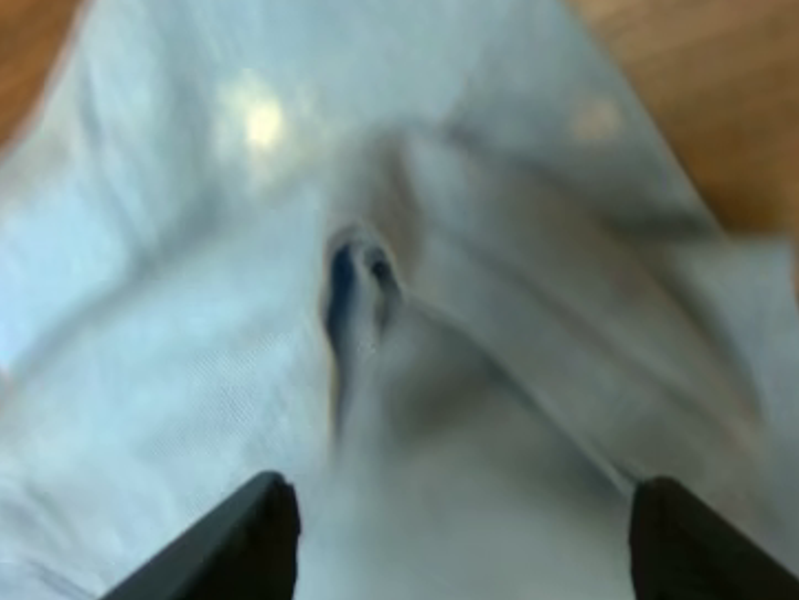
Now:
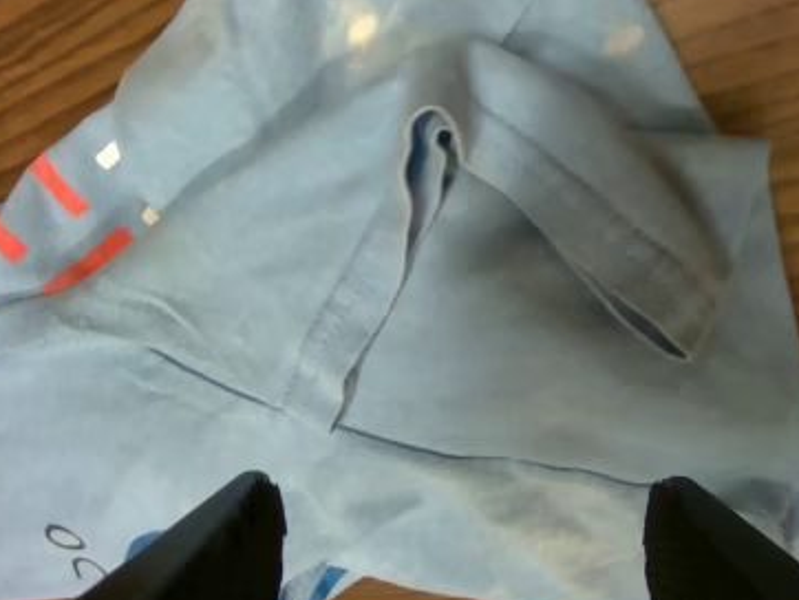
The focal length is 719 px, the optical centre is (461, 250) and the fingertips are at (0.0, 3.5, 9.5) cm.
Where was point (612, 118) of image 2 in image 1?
[590, 222]
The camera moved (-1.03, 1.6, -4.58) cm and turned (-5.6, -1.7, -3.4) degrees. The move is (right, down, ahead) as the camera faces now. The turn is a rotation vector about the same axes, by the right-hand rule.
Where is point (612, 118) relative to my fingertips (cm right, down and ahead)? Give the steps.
In image 1: (590, 222)
Lens distortion: small
Corrected for the turn = (590, 222) rotated by (5.6, 1.7, 3.4) degrees = (617, 159)
Parallax in y = 159 − 118 = 41 px
Pixels from centre = 159 − 250 = -91 px
Depth = (focal length × move down − pixels from centre × move ahead) / parallax = (719 × 1.6 − (-91) × (-4.58)) / 41 = (1150.4 − 416.78) / 41 = 733.62 / 41 = 17.9 cm
Right of the camera = (x − centre x) × depth / focal length = (612 − 461) × 17.9 / 719 = 3.8 cm
Down from the camera = (y − centre y) × depth / focal length = (118 − 250) × 17.9 / 719 = -3.3 cm
Offset = (right, down, depth) − fingertips = (3.8, -3.3, 17.9) − (0.0, 3.5, 9.5) = (3.8, -6.8, 8.4) cm
Between the fingers? no
